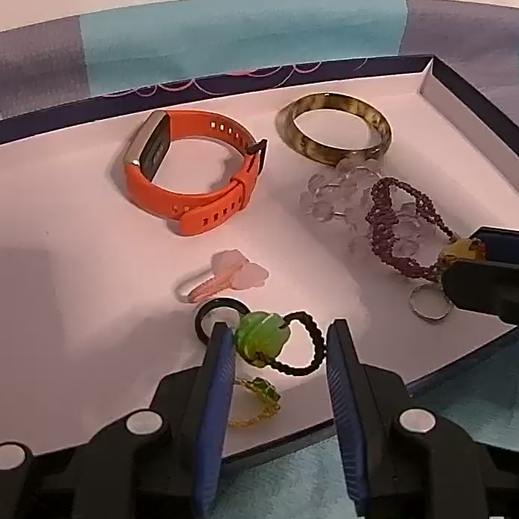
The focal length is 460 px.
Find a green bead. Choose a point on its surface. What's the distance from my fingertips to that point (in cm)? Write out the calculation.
Where the fingertips would meet: pixel (276, 338), depth ~ 13.1 cm
Green bead: pixel (260, 337), depth ~ 11.9 cm
Ahead = object depth - fingertip depth = 11.9 - 13.1 = -1.2 cm
Right of the fingertips ~ -0.4 cm
Down from the fingertips ~ -0.3 cm
Total distance = sqrt(ahead**2 + right**2 + down**2) = sqrt((-1.2)**2 + (-0.4)**2 + (-0.3)**2) = 1.3 cm
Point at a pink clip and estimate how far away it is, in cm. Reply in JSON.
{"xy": [235, 270], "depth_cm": 18.2}
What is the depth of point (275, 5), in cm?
30.7
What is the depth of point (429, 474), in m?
0.06
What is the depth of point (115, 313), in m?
0.17
